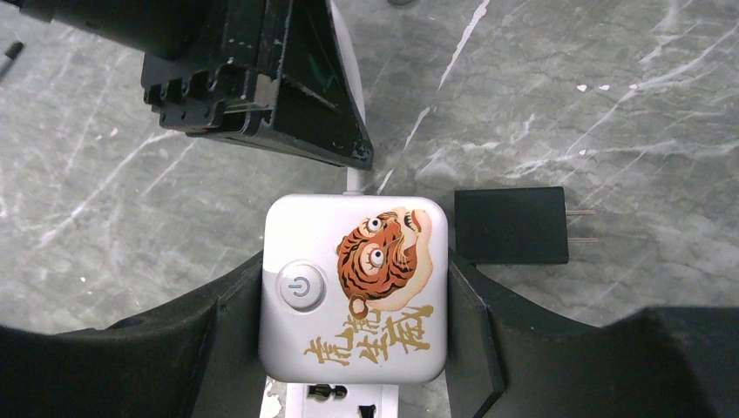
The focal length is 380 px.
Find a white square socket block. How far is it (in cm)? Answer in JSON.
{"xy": [352, 326], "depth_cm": 10.9}
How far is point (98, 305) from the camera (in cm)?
24.1
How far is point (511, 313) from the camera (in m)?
0.080
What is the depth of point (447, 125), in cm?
21.0
